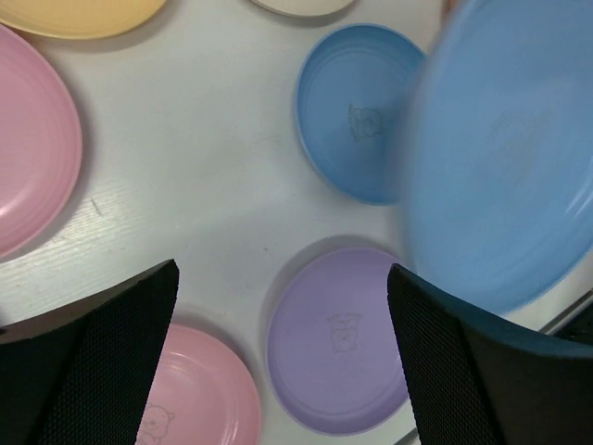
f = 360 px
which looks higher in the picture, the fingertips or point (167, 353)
In the picture, the fingertips appear higher than point (167, 353).
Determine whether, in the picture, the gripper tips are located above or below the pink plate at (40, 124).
In the picture, the gripper tips are below the pink plate at (40, 124).
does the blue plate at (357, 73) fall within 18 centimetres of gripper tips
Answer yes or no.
no
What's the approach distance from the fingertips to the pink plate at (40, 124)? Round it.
17 centimetres more.
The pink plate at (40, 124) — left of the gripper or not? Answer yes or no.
yes
